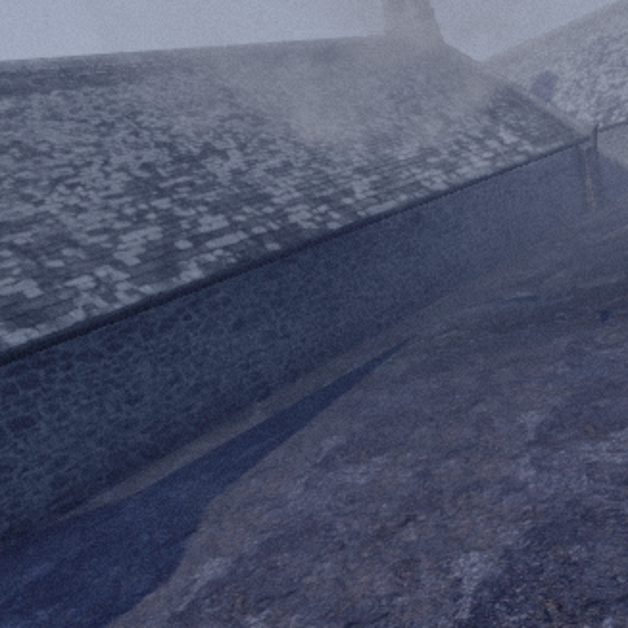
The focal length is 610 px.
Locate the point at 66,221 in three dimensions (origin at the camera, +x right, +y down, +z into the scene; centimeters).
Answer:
(-490, -169, 1378)

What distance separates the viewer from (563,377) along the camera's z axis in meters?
9.23

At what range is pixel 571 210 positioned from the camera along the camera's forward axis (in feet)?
81.6

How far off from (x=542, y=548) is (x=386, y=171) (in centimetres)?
1492

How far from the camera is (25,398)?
10.9 m

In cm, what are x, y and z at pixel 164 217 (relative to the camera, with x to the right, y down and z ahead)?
(-315, -193, 1456)

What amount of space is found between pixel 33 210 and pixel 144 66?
8.29m

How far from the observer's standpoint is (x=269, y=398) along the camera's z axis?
13924 millimetres

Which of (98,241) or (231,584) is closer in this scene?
(231,584)

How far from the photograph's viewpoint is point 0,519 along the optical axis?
407 inches

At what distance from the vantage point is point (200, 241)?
14.2m

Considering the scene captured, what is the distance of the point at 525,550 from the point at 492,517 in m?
0.75

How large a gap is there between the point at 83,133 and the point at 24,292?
626 cm

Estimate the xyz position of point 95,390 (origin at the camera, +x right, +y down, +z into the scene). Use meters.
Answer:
(-3.89, 1.49, 11.65)

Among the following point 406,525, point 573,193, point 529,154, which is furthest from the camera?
point 573,193

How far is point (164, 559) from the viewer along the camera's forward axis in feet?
25.8

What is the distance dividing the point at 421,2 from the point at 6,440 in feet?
85.3

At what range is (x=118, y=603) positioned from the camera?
282 inches

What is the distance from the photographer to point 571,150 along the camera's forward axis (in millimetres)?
25234

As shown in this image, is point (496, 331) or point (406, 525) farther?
point (496, 331)

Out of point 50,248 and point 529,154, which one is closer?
point 50,248

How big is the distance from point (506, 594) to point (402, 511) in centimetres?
214

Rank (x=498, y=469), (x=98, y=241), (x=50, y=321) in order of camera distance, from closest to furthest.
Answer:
(x=498, y=469), (x=50, y=321), (x=98, y=241)
